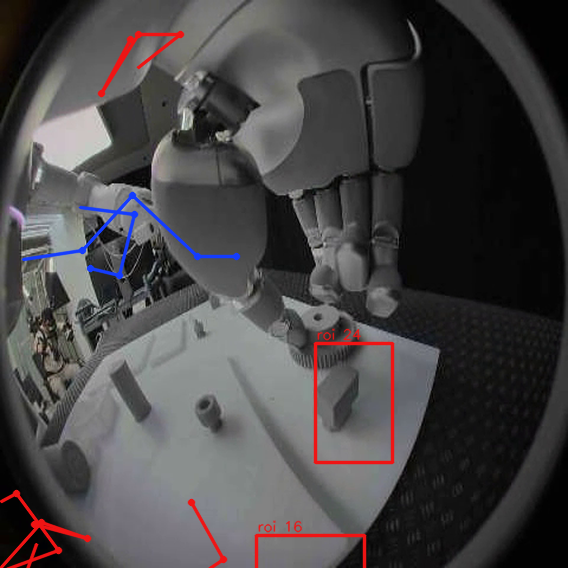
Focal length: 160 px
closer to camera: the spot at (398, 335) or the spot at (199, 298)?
The spot at (398, 335)
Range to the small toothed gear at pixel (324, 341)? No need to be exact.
Approximately 123 millimeters
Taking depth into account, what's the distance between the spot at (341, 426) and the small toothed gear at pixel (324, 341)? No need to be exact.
Approximately 58 millimeters
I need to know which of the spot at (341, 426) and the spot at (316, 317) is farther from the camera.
The spot at (316, 317)
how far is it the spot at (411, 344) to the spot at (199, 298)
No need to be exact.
Approximately 459 millimeters
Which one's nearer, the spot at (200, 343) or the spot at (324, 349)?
The spot at (324, 349)
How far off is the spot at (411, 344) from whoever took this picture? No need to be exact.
Approximately 104 millimeters
